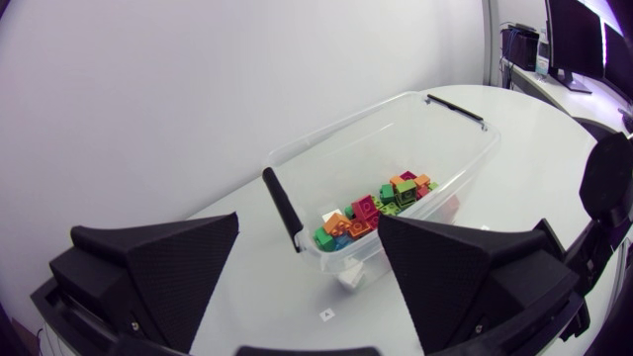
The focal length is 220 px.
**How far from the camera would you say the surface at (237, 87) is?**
45.6 cm

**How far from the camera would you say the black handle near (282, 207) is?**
21.0 cm

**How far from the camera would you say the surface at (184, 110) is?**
41.5 cm

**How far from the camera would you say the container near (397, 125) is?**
35.8 cm

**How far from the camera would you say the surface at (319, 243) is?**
33.8 cm

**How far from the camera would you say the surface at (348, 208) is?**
37.5 cm

